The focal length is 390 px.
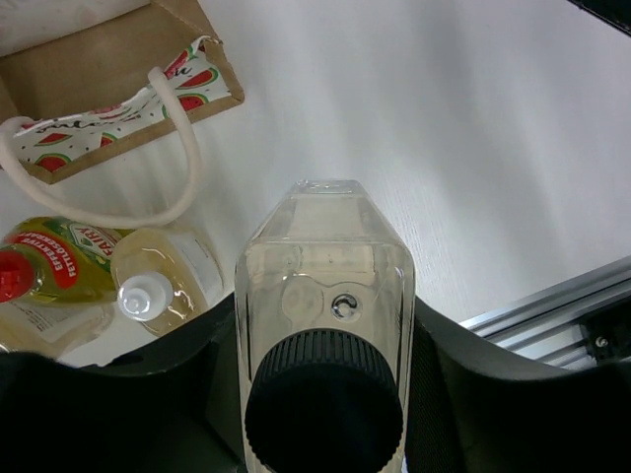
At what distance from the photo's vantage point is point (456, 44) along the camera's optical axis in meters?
0.447

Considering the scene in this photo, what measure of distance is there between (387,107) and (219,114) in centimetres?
19.0

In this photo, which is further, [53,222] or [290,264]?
[53,222]

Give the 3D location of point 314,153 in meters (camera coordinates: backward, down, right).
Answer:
(-0.434, -0.094, -0.007)

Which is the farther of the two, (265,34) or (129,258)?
(265,34)

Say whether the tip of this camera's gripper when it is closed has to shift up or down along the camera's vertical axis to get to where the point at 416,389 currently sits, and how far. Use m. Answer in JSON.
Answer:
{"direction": "down", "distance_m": 0.018}

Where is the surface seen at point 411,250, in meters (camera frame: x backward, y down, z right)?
(-0.454, 0.016, 0.107)

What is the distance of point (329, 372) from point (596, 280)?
0.539 metres

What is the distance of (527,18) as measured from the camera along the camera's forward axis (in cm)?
45.7

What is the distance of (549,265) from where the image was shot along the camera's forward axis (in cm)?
47.9

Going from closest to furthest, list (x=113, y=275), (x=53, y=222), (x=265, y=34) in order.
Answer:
1. (x=113, y=275)
2. (x=53, y=222)
3. (x=265, y=34)

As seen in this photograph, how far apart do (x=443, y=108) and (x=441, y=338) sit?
41.8cm

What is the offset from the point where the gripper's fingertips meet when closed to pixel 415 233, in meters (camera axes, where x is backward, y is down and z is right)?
(-0.305, -0.024, 0.111)

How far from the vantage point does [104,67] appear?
39.7cm

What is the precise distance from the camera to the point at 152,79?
264 millimetres

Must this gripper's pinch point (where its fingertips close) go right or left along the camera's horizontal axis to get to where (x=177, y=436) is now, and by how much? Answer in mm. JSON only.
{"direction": "left", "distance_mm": 24}

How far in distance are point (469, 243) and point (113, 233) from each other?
0.392 m

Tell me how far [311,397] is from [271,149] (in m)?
0.375

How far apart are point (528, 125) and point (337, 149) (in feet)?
0.783

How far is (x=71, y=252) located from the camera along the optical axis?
26.8 cm

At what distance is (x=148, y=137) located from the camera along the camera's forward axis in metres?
0.407

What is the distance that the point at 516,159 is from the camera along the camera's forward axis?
0.465 metres

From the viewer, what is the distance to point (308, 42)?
426 millimetres

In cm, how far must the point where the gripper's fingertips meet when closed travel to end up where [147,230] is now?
20.3

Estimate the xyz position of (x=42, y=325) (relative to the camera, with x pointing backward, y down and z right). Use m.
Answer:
(-0.299, 0.069, -0.218)

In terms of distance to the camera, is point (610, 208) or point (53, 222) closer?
point (53, 222)

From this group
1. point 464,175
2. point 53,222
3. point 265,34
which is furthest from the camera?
point 464,175
